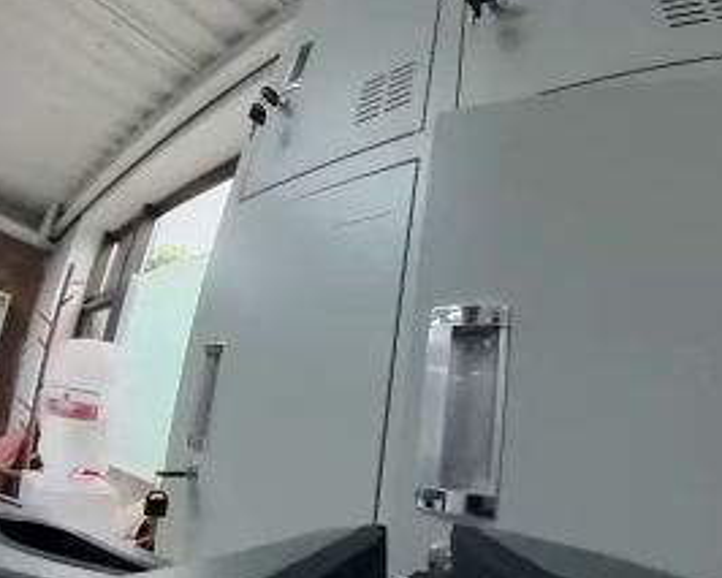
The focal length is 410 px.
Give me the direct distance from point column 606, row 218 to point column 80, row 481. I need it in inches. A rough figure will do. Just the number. 62
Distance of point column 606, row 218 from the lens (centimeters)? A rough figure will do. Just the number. 21
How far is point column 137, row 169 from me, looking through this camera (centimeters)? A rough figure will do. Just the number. 268
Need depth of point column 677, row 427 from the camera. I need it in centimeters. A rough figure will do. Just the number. 15
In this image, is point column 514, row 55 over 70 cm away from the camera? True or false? false
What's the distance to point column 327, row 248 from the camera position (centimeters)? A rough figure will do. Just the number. 36
